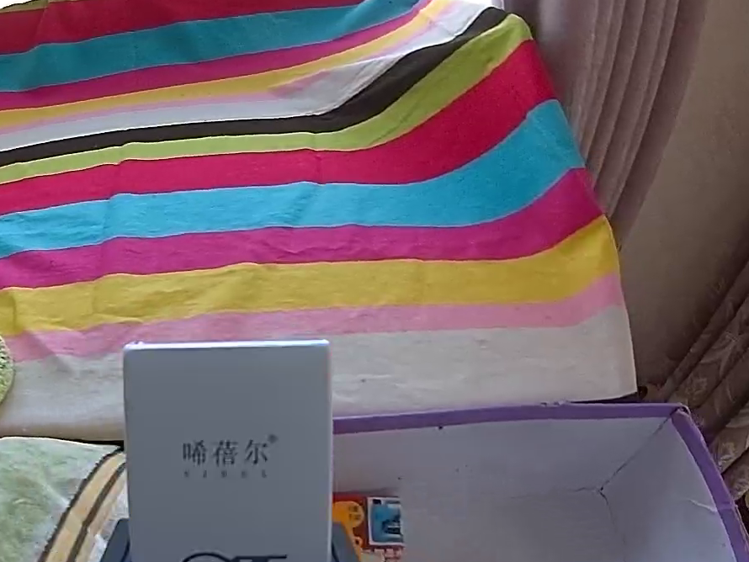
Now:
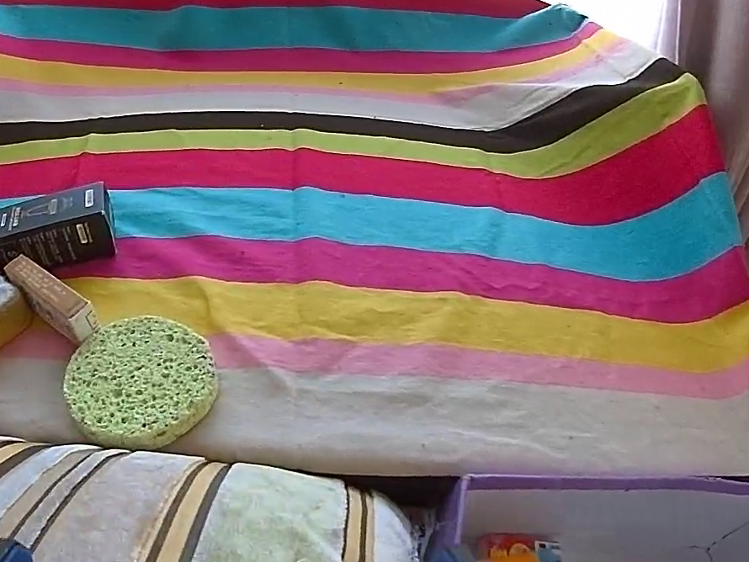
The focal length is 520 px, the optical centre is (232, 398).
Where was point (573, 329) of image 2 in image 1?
[379, 279]
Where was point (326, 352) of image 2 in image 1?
[112, 334]
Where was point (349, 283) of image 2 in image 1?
[142, 271]
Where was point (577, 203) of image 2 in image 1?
[405, 163]
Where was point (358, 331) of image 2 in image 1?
[143, 313]
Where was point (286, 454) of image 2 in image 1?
[63, 427]
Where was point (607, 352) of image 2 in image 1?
[419, 296]
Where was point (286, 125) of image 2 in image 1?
[118, 142]
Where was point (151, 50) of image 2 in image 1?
[12, 92]
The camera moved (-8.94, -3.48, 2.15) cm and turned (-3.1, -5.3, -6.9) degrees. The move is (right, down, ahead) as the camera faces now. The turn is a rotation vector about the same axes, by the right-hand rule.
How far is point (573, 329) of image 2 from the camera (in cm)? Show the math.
Same point in image 1: (379, 279)
Lens distortion: too large to triangulate
Estimated depth ≈ 28.4 cm
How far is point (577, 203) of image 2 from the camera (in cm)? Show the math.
Same point in image 1: (405, 163)
Lens distortion: too large to triangulate
Estimated depth ≈ 35.9 cm
